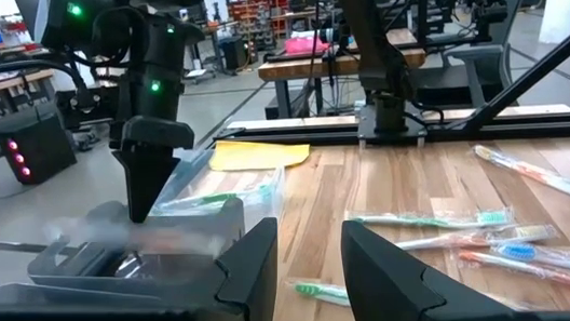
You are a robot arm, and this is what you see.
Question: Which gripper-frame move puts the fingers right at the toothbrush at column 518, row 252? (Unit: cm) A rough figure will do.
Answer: Right 25 centimetres, then down 15 centimetres, then forward 23 centimetres

